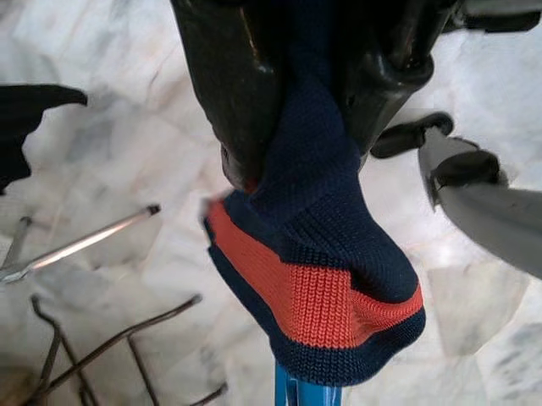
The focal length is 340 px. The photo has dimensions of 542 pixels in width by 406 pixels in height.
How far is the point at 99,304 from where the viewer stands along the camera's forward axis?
1039mm

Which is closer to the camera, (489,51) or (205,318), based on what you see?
(489,51)

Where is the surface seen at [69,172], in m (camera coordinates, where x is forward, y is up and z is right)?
(0.908, 0.094, -0.549)

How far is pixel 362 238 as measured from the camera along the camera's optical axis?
0.064 m

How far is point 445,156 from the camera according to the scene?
1.456 feet

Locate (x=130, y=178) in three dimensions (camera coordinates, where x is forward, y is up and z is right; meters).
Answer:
(0.897, 0.075, -0.377)

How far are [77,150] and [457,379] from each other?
48.41 inches

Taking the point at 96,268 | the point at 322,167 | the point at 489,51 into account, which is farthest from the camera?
the point at 96,268

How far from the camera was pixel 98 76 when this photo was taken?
32.13 inches

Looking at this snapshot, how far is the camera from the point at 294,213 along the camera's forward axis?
6.2 cm

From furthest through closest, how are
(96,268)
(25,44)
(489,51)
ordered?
(96,268) > (25,44) > (489,51)

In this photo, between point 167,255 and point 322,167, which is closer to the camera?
point 322,167

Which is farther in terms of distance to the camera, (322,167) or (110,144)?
(110,144)

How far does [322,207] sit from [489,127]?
0.823 meters

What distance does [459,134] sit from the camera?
0.737m

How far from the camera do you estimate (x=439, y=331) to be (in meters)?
0.913

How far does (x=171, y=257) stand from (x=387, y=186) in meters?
0.607

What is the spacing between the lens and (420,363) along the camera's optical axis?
0.955 metres

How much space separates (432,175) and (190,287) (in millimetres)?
752

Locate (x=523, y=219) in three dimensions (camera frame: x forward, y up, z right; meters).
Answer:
(0.279, -0.011, 0.209)

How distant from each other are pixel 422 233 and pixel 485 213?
20.75 inches

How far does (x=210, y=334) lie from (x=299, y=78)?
42.83 inches

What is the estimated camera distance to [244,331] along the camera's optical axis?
1.034 metres
